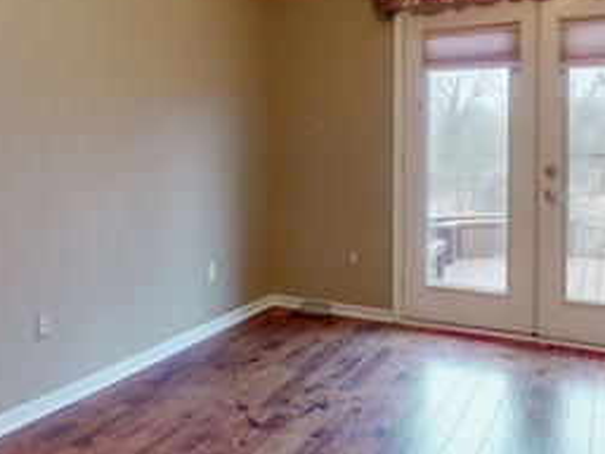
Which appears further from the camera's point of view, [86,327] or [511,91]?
[511,91]

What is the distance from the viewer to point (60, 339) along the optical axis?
2917mm

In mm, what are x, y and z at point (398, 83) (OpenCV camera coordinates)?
(639, -975, 4165)

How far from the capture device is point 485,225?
403cm

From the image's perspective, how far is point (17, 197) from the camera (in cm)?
266

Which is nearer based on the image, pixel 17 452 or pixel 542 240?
pixel 17 452

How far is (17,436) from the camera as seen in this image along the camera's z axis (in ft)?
8.62

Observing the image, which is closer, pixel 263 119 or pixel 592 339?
pixel 592 339

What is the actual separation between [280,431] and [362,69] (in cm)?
258

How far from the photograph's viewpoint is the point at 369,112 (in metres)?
4.28

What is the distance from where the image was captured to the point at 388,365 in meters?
3.53

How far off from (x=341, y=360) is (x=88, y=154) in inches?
70.8

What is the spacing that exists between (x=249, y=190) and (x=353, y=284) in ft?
3.32

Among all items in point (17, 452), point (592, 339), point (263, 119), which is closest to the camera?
point (17, 452)

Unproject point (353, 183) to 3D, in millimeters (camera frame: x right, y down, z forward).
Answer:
(352, -319, 4397)

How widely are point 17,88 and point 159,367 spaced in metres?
1.66

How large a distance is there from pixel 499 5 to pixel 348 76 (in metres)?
1.08

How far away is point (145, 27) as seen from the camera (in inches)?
131

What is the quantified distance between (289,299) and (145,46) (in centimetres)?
221

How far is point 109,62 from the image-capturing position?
3.10 metres

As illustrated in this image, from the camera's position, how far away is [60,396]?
2916mm

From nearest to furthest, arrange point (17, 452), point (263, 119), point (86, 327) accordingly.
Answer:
point (17, 452), point (86, 327), point (263, 119)

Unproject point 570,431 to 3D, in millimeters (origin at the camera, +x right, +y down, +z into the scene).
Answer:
(1148, 874, 2733)
